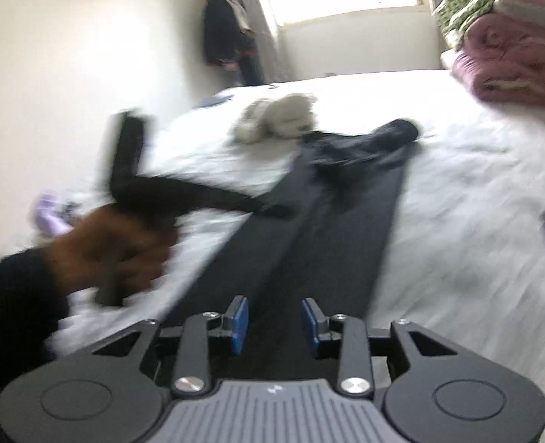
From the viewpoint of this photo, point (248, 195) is 250 millimetres away.
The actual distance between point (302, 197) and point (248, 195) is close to 193 millimetres.
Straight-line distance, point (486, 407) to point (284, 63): 2849 millimetres.
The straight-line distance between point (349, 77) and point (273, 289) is 1366 millimetres.
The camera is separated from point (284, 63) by 2420 millimetres.
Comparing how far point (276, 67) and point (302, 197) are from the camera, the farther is point (276, 67).
